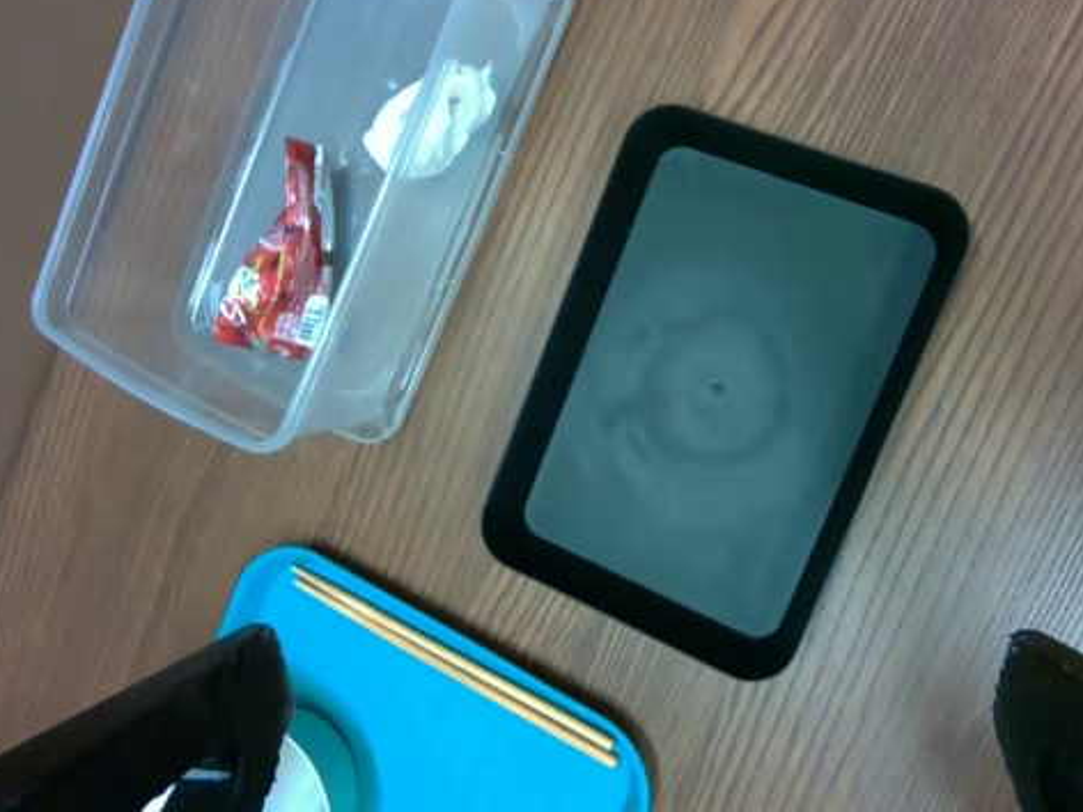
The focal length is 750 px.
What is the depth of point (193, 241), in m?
0.491
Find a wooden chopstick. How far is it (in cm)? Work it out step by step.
Pixel: (473, 675)
Opposite edges: (296, 578), (615, 755)
Size in the image = √((615 - 296)² + (755 - 578)²) = 365 px
Physical size ≈ 23.8 cm
Distance = focal length · physical size / size in the image = 750 · 23.8 / 365 = 48.9 cm
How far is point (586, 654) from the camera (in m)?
0.452
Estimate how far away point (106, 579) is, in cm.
53.7
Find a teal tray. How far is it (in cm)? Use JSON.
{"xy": [448, 753], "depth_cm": 47.1}
